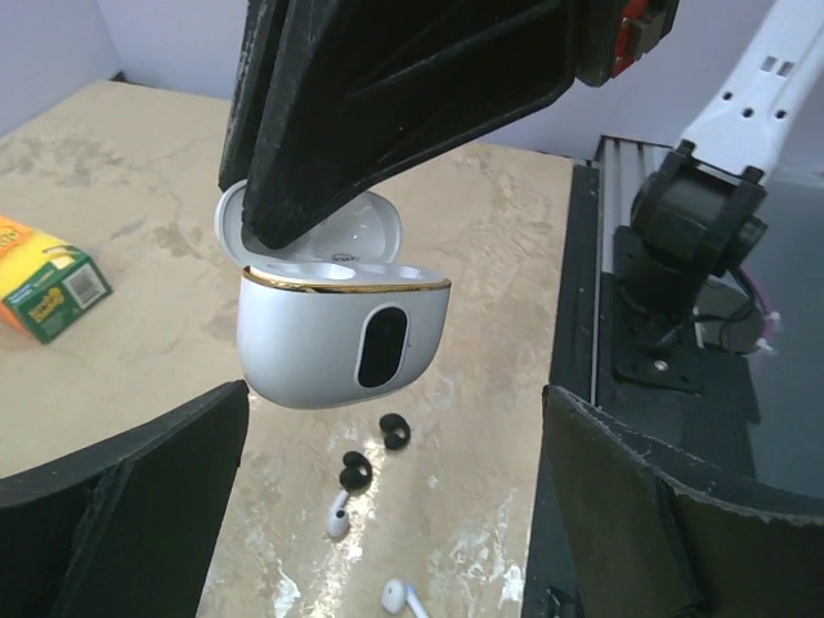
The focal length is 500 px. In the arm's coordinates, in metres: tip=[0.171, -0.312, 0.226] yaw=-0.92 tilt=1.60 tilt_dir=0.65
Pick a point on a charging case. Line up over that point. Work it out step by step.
Charging case: at (341, 322)
Going straight down, the gripper lands at: (392, 395)
Gap right in the image ≈ -0.008 m
Gap up in the image ≈ -0.015 m (measured parallel to the ground, though from here the point appears above the landing spot)
Image right, in the arm's axes = (cos(yaw), sin(yaw)) = (cos(-0.92), sin(-0.92)) = (0.606, -0.796)
Image up, in the arm's axes = (-sin(yaw), cos(yaw)) = (0.796, 0.606)
Move = gap right × image right + gap up × image up = -0.008 × (0.606, -0.796) + (-0.015) × (0.796, 0.606) = (-0.017, -0.003) m
Goal = tip + move = (0.171, -0.312) + (-0.017, -0.003) = (0.154, -0.315) m
Length of the move = √((-0.017)² + (-0.003)²) = 0.017 m
Already lined up (within 0.02 m)? 0.017 < 0.02, so yes
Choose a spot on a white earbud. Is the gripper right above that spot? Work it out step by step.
White earbud: at (339, 518)
Going straight down, the gripper lands at: (392, 395)
Gap right in the image ≈ -0.043 m
Gap up in the image ≈ 0.044 m (measured parallel to the ground, though from here the point appears below the landing spot)
Image right, in the arm's axes = (cos(yaw), sin(yaw)) = (cos(-0.92), sin(-0.92)) = (0.606, -0.796)
Image up, in the arm's axes = (-sin(yaw), cos(yaw)) = (0.796, 0.606)
Move = gap right × image right + gap up × image up = -0.043 × (0.606, -0.796) + 0.044 × (0.796, 0.606) = (0.009, 0.061) m
Goal = tip + move = (0.171, -0.312) + (0.009, 0.061) = (0.180, -0.251) m
Length of the move = √(0.009² + 0.061²) = 0.062 m
Lined up (within 0.02 m)? 0.062 ≥ 0.02, so no
